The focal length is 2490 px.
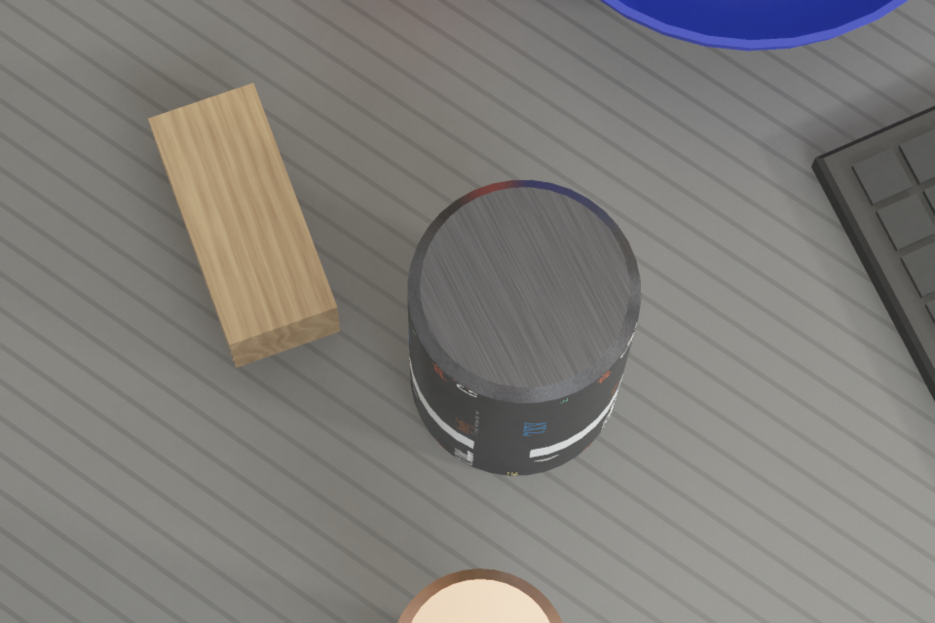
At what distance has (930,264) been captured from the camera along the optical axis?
88.6cm

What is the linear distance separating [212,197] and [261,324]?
0.050 metres

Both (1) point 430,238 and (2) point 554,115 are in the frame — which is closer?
(1) point 430,238

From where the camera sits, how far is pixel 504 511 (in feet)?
2.872

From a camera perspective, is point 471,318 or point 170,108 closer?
point 471,318

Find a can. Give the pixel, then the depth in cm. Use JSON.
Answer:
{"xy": [520, 325], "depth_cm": 78.0}

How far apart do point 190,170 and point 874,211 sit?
0.244 metres

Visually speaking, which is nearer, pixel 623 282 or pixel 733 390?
pixel 623 282

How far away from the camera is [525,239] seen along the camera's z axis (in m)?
0.788

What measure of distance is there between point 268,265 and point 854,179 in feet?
0.699

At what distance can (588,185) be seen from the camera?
91.1cm

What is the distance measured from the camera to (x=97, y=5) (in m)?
0.928

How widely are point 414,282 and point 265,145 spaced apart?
0.397 feet

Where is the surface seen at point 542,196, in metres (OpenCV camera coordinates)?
(0.024, -0.037, 0.793)

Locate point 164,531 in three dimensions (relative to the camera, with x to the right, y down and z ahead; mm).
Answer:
(-106, 77, 872)

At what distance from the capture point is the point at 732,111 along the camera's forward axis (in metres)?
0.920

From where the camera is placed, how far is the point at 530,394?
2.546 feet

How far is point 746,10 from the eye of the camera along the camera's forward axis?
91.9 centimetres
